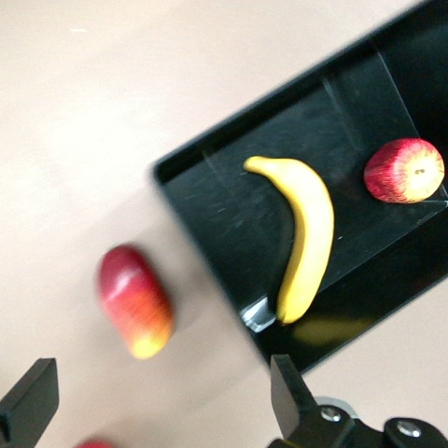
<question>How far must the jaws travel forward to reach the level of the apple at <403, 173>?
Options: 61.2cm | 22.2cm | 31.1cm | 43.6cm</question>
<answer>22.2cm</answer>
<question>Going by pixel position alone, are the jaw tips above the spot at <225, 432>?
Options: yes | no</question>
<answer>yes</answer>
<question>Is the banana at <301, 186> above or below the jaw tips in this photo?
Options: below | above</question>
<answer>above</answer>
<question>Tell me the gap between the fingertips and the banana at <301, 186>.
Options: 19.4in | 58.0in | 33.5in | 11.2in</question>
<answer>11.2in</answer>
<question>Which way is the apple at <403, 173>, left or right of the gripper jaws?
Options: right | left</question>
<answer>right</answer>
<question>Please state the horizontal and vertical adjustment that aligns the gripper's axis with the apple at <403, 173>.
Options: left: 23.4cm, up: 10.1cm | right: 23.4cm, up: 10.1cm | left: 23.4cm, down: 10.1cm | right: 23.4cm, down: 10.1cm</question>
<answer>right: 23.4cm, up: 10.1cm</answer>
